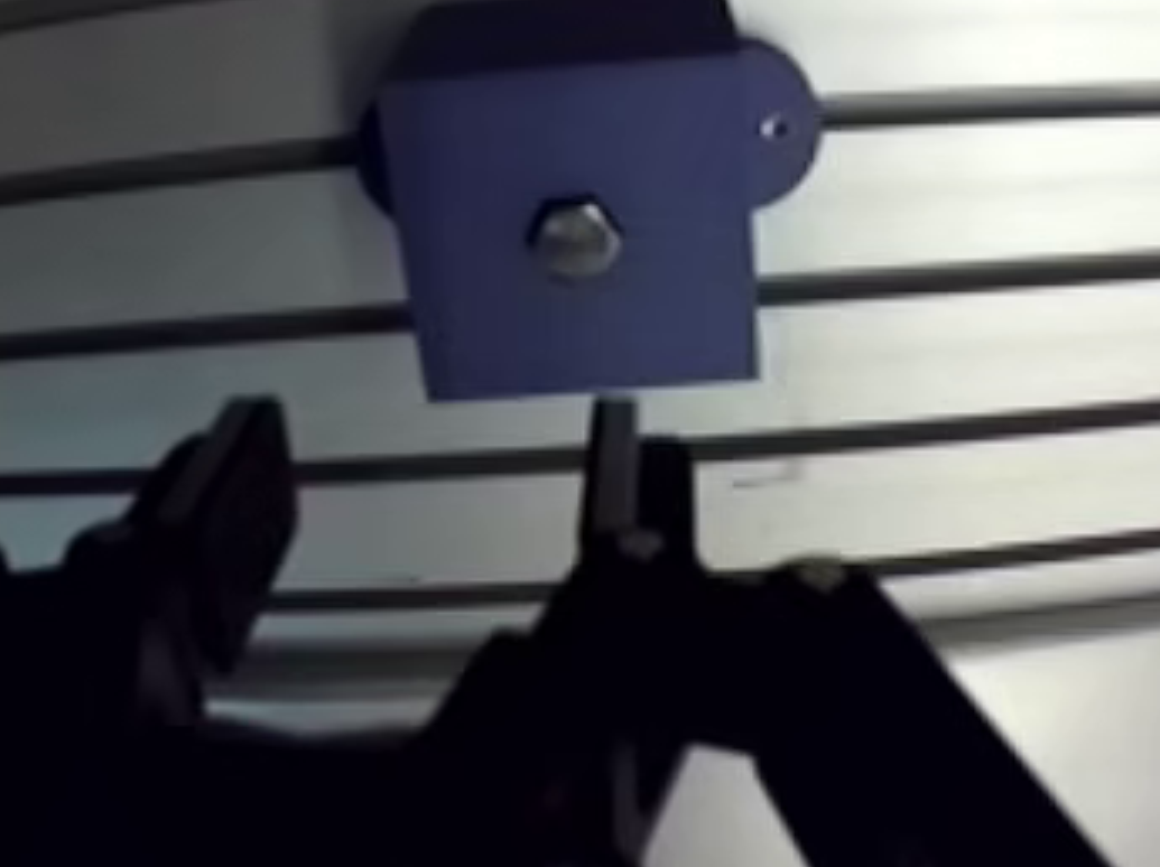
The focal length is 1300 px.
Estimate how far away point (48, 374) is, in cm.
36.1
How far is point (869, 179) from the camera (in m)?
0.34
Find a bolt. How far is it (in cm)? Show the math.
Position in the image: (573, 236)
Endpoints: (532, 240), (620, 240)
Size in the image = 620 - 532 = 88 px
Actual size: about 1.8 cm
Depth = focal length * actual size / size in the image = 1300 * 1.8 / 88 = 26.6 cm
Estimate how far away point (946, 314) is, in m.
0.36
